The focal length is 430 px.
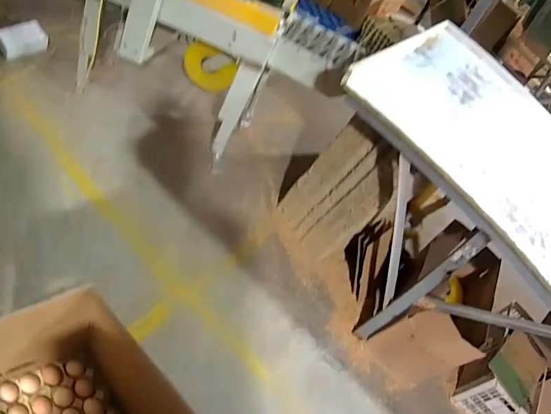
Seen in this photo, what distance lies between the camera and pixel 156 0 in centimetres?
133.3

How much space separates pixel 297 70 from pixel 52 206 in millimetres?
1034

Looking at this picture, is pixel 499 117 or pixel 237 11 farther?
pixel 499 117

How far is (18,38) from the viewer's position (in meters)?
1.83

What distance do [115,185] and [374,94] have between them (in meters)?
1.01

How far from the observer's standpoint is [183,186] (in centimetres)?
163.8

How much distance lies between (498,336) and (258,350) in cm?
115.9

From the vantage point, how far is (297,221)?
169.9cm

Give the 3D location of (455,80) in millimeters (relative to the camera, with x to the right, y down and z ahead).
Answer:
(722, -481, 1521)

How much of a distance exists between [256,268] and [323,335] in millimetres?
357

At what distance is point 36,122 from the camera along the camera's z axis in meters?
1.63

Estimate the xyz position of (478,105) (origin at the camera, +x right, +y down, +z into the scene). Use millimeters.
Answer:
(805, -382, 1503)

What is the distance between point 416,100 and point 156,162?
1030 mm

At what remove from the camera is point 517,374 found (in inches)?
54.53

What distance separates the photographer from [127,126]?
1.76m

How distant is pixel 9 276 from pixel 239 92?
3.467 ft

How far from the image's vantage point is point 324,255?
5.450 feet

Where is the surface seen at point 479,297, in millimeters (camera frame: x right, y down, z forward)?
(833, 359, 1553)

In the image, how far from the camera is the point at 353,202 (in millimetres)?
1496
